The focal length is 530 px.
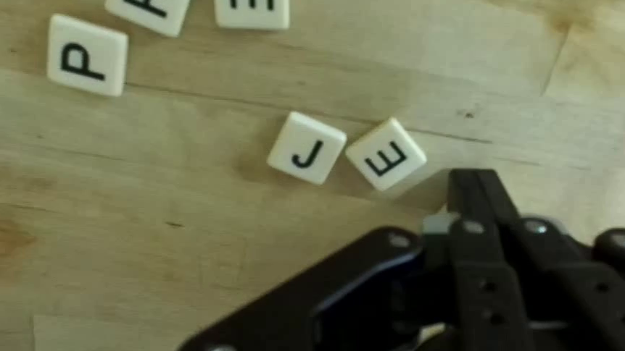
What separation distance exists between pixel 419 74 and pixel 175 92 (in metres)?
0.07

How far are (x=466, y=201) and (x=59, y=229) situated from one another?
13.1cm

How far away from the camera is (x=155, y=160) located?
17.0cm

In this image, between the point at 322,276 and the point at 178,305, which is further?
the point at 178,305

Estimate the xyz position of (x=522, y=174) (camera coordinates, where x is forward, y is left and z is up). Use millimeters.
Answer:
(167, -68, 0)

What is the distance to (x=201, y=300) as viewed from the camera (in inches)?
7.87

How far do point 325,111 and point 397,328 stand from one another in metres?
0.07

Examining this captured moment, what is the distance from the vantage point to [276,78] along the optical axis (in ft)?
0.50

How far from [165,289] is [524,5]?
15.1 centimetres

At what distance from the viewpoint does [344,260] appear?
113 millimetres

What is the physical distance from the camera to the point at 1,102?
0.16m

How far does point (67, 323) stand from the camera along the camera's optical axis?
0.680 ft

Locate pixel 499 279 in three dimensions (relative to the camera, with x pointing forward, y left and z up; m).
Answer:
(0.097, -0.035, -0.019)

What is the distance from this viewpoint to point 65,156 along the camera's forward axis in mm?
170

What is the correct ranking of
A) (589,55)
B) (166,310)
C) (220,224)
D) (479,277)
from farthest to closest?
(166,310), (220,224), (589,55), (479,277)

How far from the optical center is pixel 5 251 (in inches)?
7.50

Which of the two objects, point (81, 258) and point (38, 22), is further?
point (81, 258)

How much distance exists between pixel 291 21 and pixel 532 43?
0.224 ft

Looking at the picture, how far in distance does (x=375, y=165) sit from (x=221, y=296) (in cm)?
7.8

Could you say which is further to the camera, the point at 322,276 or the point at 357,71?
the point at 357,71

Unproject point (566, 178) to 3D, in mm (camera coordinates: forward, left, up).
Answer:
(167, -84, -1)

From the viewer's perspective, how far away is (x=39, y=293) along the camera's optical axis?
7.87 inches

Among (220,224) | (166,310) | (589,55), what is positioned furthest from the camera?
(166,310)
